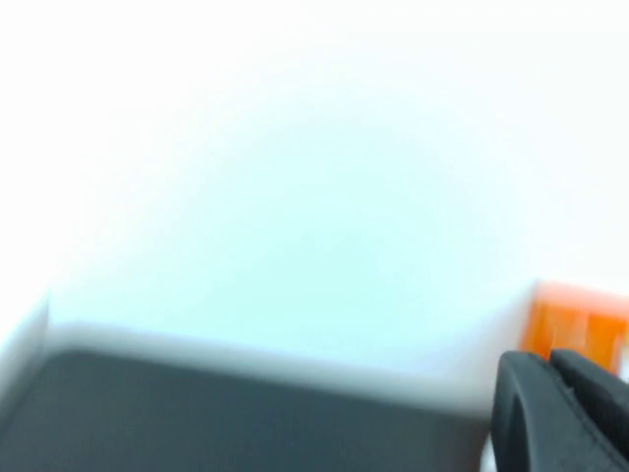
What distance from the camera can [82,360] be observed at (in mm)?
610

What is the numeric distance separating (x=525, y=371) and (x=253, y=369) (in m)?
0.575

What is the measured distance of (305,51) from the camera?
52.7 cm

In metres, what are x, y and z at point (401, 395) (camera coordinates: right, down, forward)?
(0.103, 0.172, 0.675)

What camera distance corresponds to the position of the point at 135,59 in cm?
52.9

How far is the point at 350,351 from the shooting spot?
2.127ft

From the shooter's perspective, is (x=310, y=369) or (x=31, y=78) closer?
(x=31, y=78)

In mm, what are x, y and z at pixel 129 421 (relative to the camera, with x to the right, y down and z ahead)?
(-163, 159, 536)

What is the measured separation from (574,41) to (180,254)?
41.7 cm

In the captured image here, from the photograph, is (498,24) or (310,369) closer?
(498,24)

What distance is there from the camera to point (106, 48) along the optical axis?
0.525 meters

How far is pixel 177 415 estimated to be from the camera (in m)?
0.558

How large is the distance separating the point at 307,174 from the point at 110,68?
0.655 feet

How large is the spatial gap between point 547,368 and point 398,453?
51.2 centimetres

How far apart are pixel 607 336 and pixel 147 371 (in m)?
0.461

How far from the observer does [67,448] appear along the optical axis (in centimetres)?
48.7

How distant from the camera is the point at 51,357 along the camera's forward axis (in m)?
0.603

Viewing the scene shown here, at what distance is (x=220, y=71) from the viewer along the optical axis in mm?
533

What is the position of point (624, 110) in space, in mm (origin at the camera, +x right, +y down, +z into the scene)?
(291, -124, 556)

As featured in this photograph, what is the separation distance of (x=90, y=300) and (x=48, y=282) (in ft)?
0.147
